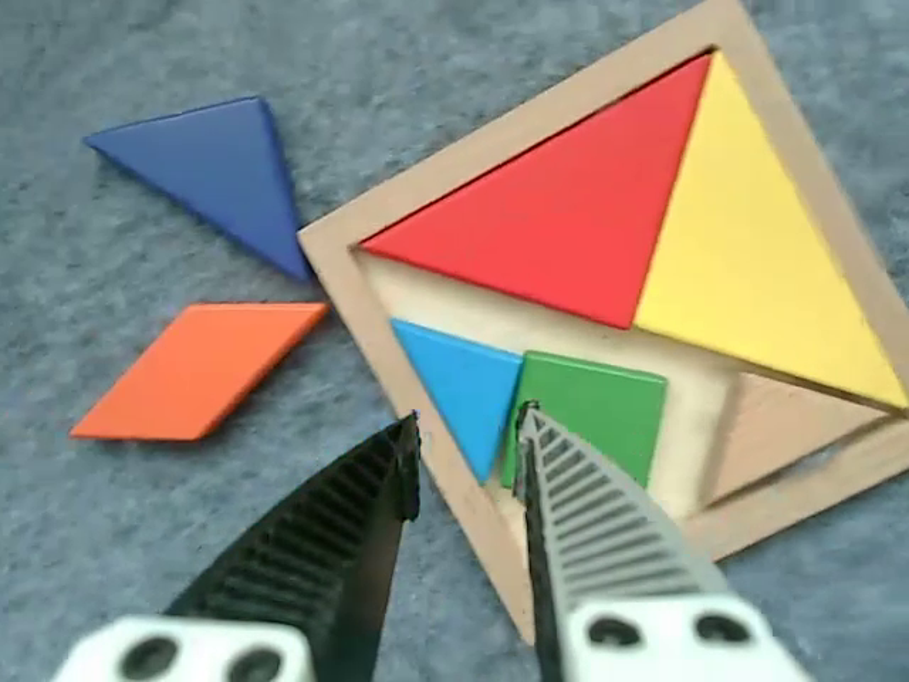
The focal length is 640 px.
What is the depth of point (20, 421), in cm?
17.4
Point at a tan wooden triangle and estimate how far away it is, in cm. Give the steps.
Position in the image: (781, 422)
Edges: (754, 374), (796, 459)
Size in the image = sqrt((796 - 754)^2 + (459 - 374)^2) = 95 px
Real size: about 2.3 cm
Depth = focal length * real size / size in the image = 640 * 2.3 / 95 = 15.5 cm
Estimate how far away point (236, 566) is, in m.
0.087
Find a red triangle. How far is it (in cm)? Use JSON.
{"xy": [557, 230], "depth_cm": 15.3}
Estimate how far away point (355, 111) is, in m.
0.163
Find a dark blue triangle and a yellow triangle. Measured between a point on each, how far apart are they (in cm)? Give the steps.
Dark blue triangle: pixel (213, 157), depth: about 15.7 cm
Yellow triangle: pixel (746, 284), depth: about 15.1 cm
Difference across the image: about 13.1 cm
Depth difference = 15.7 - 15.1 = 0.6 cm
Distance = sqrt(difference across the image^2 + depth difference^2) = sqrt(13.1^2 + 0.6^2) = 13.1 cm
